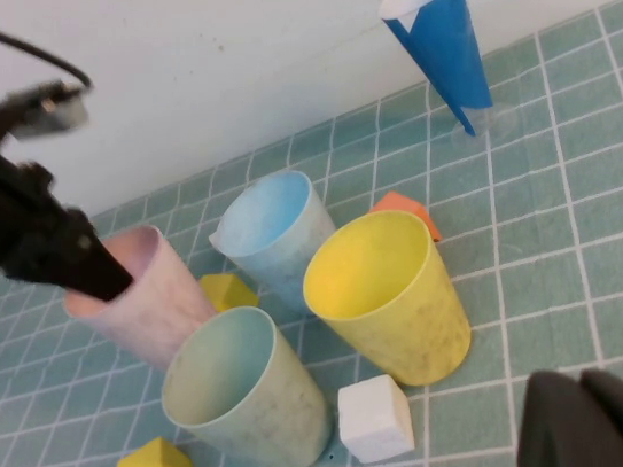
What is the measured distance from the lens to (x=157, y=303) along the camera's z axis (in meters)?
0.43

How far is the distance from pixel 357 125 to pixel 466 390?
0.31m

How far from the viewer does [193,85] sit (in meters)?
0.68

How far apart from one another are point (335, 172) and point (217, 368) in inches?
9.68

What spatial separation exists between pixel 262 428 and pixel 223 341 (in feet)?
0.23

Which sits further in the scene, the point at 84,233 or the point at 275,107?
the point at 275,107

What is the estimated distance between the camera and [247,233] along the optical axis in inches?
20.09

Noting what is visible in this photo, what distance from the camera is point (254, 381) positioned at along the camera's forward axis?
1.448 feet

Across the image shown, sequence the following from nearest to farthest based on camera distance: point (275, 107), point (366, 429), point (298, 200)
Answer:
point (366, 429)
point (298, 200)
point (275, 107)

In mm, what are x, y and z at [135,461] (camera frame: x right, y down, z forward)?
(-113, 147, 444)

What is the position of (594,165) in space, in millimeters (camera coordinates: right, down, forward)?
(188, -45, 469)

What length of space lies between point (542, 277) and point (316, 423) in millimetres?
164

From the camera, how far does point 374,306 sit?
1.418ft

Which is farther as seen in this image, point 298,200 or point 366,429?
point 298,200

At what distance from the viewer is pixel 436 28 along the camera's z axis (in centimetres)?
48.4

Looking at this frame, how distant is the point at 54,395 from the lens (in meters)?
0.61

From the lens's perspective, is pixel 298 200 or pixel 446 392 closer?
pixel 446 392

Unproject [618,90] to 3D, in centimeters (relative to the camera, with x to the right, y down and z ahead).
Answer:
(21.9, -10.3, 50.6)

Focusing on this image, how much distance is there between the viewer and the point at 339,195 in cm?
59.0

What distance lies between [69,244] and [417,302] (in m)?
0.20

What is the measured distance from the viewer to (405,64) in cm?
64.4

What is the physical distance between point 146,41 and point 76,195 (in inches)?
9.76

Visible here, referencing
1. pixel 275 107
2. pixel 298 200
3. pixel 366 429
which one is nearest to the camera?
pixel 366 429
